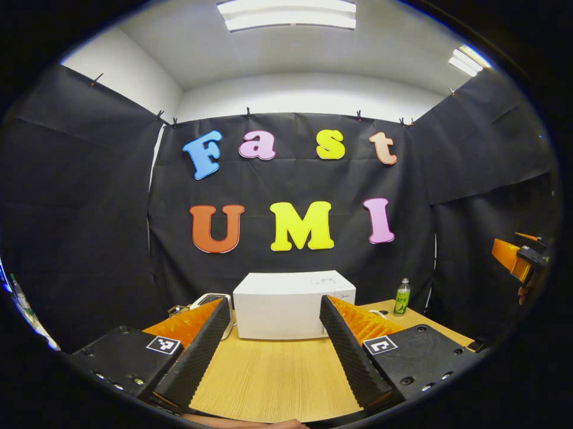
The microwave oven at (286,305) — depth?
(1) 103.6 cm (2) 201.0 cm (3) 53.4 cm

(3) 53.4 cm

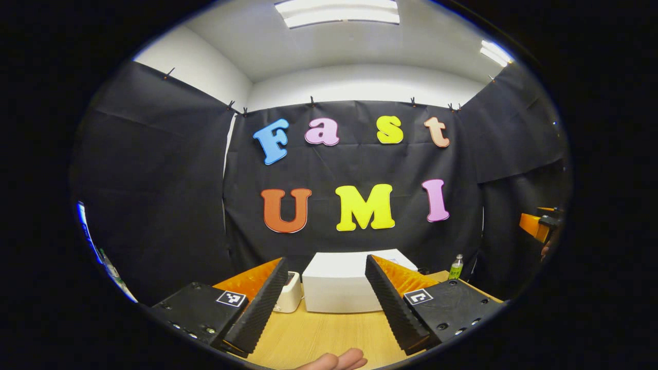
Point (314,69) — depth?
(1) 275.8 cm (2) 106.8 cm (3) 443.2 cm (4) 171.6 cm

(4) 171.6 cm

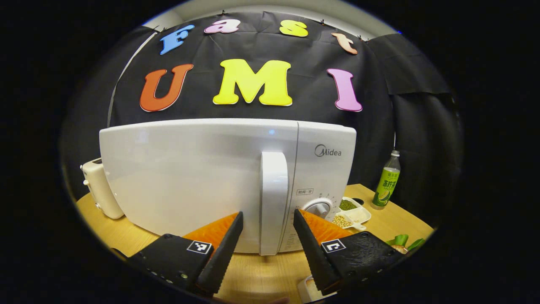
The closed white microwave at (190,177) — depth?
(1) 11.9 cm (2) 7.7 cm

(1) 11.9 cm

